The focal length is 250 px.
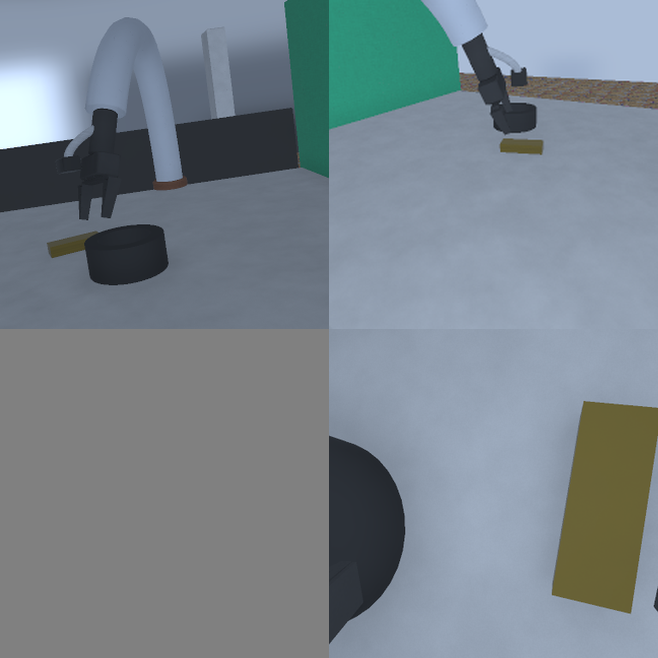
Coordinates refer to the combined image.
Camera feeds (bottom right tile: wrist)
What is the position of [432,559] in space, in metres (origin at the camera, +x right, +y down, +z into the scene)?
(-0.034, 0.037, 0.142)

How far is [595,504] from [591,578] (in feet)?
0.103

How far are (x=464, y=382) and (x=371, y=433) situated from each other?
0.065 metres

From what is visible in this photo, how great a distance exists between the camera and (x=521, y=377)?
13.7 centimetres

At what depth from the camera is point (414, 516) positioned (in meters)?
0.147

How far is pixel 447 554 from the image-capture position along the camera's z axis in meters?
0.140

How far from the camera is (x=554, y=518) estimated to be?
12.7cm

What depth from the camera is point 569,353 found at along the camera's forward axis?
13.2 centimetres

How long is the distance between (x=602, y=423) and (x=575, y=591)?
7.4 centimetres

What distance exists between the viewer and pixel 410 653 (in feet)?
0.463

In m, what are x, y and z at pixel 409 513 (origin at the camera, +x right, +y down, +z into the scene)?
(-0.048, 0.012, 0.148)

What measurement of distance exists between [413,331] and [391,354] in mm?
20

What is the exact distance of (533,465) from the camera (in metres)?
0.132

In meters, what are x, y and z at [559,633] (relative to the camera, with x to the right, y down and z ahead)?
(0.033, 0.070, 0.122)

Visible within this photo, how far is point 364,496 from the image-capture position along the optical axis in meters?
0.122

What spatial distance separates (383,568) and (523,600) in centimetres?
7.4

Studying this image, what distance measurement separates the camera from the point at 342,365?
0.168 meters

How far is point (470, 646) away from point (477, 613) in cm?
1.7
